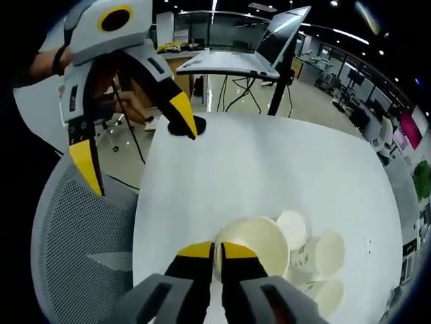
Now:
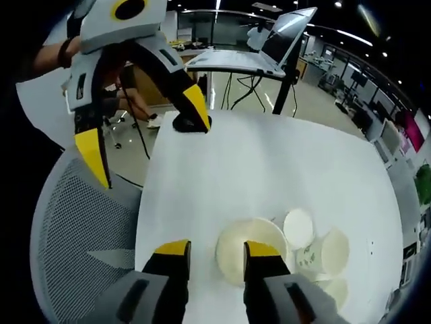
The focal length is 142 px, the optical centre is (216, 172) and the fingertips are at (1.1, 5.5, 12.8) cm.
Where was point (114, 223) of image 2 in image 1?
[111, 226]
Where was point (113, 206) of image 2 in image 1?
[110, 210]
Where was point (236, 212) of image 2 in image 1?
[231, 213]
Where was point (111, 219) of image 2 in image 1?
[109, 223]
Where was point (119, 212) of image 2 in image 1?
[116, 216]
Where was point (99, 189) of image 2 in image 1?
[96, 193]
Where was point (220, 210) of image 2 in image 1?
[215, 212]
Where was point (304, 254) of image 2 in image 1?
[298, 254]
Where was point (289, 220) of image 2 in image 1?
[282, 221]
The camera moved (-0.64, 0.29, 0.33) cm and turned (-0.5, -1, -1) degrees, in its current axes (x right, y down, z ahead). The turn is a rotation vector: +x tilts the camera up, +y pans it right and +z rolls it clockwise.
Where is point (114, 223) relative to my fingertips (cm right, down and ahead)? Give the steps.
Match in image 1: (111, 226)
Lens distortion: too large to triangulate
Depth by eye: about 20.3 cm
Right of the camera: about -19.2 cm
Down from the camera: about 9.6 cm
Offset = (right, down, depth) - fingertips = (-19.2, 9.6, 20.3) - (1.1, 5.5, 12.8) = (-20.3, 4.1, 7.5) cm
Between the fingers? no
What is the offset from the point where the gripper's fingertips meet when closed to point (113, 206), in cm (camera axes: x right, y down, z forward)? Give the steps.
Match in image 1: (110, 210)
Lens distortion: too large to triangulate
Depth by eye: about 20.6 cm
Right of the camera: about -19.0 cm
Down from the camera: about 6.3 cm
Offset = (right, down, depth) - fingertips = (-19.0, 6.3, 20.6) - (1.1, 5.5, 12.8) = (-20.1, 0.8, 7.8) cm
Between the fingers? no
